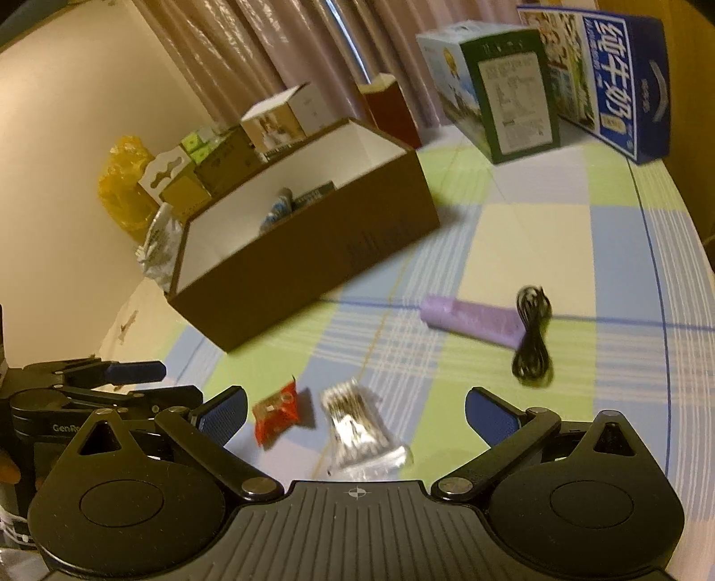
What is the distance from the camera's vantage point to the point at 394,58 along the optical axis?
1.143 m

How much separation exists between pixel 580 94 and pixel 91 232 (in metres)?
1.955

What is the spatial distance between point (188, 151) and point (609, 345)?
1720 millimetres

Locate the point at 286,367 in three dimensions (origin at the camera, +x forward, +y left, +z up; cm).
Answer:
(38.3, 8.2, -6.9)

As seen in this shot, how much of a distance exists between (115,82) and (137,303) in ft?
4.213

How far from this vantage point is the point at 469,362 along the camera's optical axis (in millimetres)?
294

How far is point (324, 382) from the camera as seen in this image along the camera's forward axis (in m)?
0.349

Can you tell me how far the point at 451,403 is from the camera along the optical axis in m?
0.276

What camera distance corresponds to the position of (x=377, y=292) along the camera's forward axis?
0.397 metres

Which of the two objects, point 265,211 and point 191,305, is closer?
point 191,305

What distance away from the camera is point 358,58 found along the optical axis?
46.36 inches

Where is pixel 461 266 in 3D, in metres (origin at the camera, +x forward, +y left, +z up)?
(0.366, -0.119, 0.048)

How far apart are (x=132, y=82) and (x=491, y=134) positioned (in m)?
1.988

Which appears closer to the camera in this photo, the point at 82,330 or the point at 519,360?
the point at 519,360

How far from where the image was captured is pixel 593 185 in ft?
1.139

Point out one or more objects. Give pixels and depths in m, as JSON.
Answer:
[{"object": "candy packet", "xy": [275, 413], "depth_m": 0.313}]

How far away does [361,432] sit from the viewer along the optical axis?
0.269 m

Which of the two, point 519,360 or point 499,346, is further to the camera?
point 499,346
